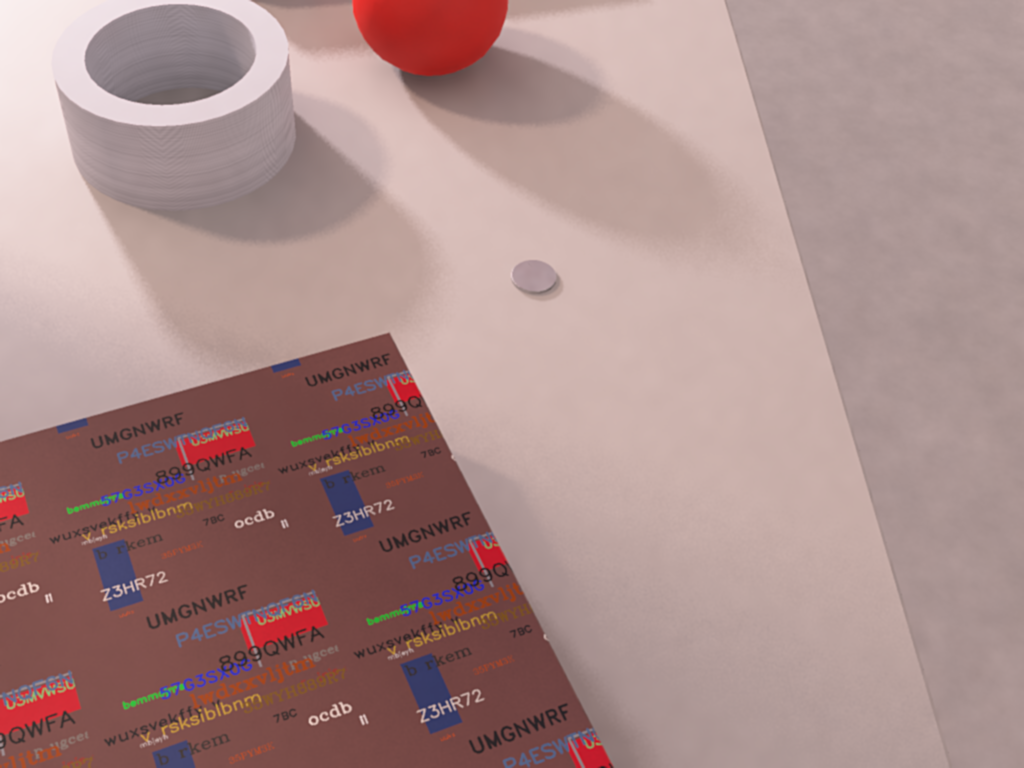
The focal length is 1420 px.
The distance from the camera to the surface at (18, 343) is 58 cm.
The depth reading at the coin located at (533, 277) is 62 cm.
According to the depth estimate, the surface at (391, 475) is 48 cm from the camera.
